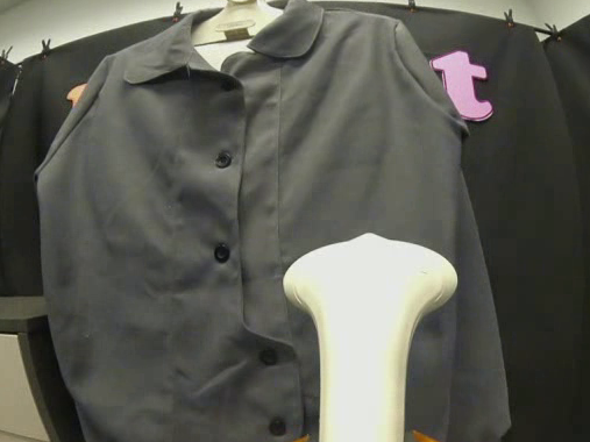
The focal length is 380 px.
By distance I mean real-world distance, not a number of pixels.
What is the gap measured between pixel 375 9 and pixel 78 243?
4.084ft

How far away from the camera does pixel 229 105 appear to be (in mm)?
370

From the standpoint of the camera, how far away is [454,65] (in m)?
1.011

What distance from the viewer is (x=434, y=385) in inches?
11.44

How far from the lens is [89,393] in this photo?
30.6 cm

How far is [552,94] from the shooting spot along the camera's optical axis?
3.244 ft

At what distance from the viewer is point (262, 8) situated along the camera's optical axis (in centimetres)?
44.9

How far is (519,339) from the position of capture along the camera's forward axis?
848 mm

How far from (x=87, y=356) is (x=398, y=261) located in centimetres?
32.1

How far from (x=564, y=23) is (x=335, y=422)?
5.656ft

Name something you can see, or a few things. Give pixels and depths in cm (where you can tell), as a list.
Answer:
- garment steamer (367,394): 12.3 cm
- dark grey button-up shirt (210,233): 34.0 cm
- pale hanger (236,16)

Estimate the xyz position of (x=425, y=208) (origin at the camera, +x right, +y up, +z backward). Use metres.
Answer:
(0.108, 0.014, -0.307)

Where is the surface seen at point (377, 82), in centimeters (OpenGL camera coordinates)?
(7.9, 16.9, -36.8)

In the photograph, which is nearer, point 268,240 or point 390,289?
point 390,289

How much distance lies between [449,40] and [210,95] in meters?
1.049

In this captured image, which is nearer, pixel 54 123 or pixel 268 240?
pixel 268 240

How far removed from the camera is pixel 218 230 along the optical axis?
0.338 meters

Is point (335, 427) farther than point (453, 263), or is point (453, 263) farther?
point (453, 263)
